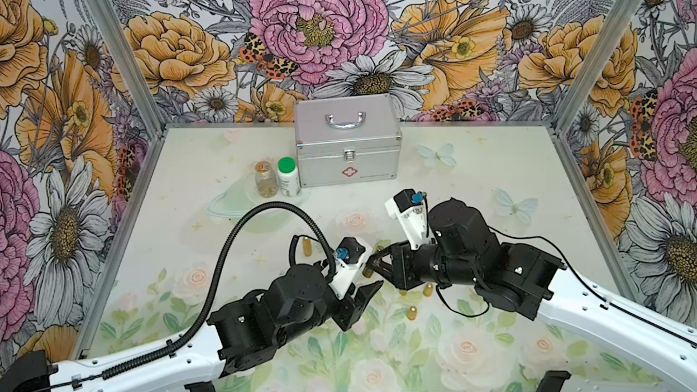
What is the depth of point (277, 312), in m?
0.548
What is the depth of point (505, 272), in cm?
53.1
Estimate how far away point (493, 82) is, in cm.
117.0
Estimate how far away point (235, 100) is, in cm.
121.1
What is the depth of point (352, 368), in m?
0.821
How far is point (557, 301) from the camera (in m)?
0.491
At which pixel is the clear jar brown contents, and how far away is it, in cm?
(266, 182), 105.5 cm
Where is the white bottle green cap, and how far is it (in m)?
(287, 167), 1.017 m
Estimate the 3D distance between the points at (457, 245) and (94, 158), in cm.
82.9
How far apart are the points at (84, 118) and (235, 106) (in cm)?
39.7
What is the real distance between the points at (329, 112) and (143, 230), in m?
0.530
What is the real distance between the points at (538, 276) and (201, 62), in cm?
94.3
